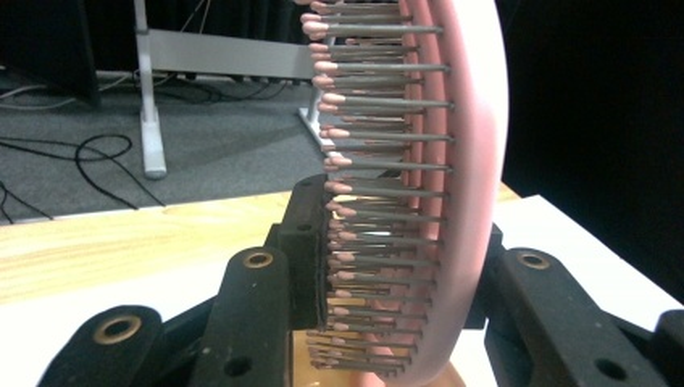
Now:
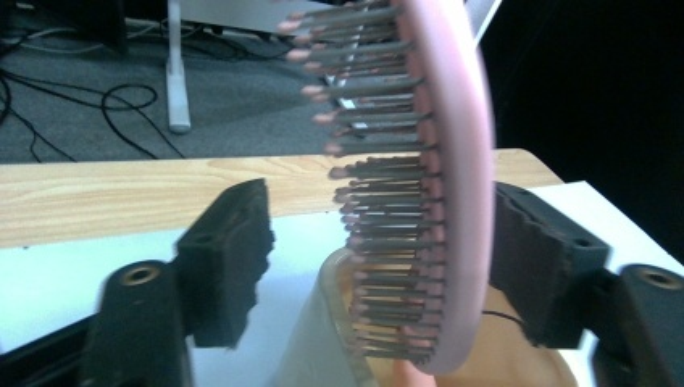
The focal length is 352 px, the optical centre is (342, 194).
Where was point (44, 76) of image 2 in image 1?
[15, 133]
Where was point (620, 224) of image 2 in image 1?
[574, 234]
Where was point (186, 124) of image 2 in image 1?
[161, 170]
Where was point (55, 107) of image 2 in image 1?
[27, 163]
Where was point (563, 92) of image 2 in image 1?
[525, 110]
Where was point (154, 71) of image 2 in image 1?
[128, 120]
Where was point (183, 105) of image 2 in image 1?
[158, 151]
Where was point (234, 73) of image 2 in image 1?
[209, 115]
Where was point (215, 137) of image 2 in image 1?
[192, 180]
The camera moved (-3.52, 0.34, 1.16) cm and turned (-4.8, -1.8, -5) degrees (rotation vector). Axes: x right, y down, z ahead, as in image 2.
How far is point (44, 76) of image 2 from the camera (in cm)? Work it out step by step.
In image 1: (15, 133)
Lens distortion: small
With the camera's turn undone = (15, 133) rotated by (4.8, 1.8, 5) degrees = (36, 76)
Disparity in x = 36 - 44 = -8 px, too small to triangulate
Estimated depth ≈ 125.2 cm
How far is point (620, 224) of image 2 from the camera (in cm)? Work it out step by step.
In image 1: (574, 234)
Lens distortion: small
With the camera's turn undone = (574, 234) rotated by (4.8, 1.8, 5) degrees = (585, 226)
Disparity in x = 585 - 620 = -35 px
Pixels from centre = 585 - 342 = 243 px
Depth = (focal length × move right - pixels from centre × move ahead) / disparity = (352 × (-3.52) - 243 × 1.16) / (-35) = (-1239.04 - 281.88) / (-35) = -1520.92 / (-35) = 43.5 cm
